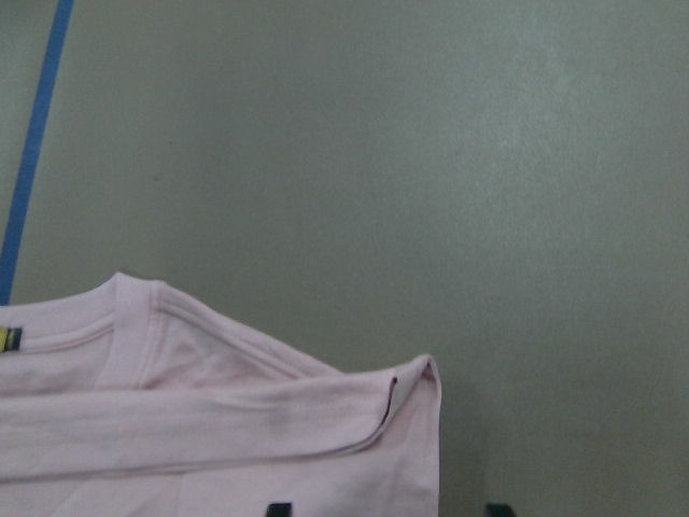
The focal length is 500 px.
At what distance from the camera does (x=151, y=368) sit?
0.757ft

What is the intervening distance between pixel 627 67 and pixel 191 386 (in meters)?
0.256

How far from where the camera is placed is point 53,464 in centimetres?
22.6

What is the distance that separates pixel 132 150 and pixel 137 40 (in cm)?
6.8

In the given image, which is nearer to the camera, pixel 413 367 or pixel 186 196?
pixel 413 367

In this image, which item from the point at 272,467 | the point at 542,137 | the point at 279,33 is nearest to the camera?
the point at 272,467

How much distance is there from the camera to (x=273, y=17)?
0.272 m

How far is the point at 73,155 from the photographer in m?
0.266

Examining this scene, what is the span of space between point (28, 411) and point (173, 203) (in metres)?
0.119

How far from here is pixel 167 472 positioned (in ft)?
0.716

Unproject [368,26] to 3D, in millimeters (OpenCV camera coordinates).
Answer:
(12, -122, 263)

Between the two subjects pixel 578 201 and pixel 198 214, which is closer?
pixel 578 201

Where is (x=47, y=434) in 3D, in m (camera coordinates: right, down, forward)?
(-0.138, 0.082, 0.229)

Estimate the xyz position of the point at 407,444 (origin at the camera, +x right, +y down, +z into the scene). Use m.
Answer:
(0.026, 0.078, 0.208)

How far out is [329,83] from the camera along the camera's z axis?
25.7 cm

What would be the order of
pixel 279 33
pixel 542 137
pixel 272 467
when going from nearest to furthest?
pixel 272 467 < pixel 542 137 < pixel 279 33

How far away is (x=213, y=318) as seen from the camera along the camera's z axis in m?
0.232

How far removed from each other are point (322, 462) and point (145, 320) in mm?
106

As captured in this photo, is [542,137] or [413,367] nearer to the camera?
[413,367]

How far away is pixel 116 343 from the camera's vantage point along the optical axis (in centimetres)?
23.6

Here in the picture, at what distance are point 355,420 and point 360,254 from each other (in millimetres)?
74

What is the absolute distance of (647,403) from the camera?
20.4 centimetres

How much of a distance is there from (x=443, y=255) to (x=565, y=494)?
109 millimetres
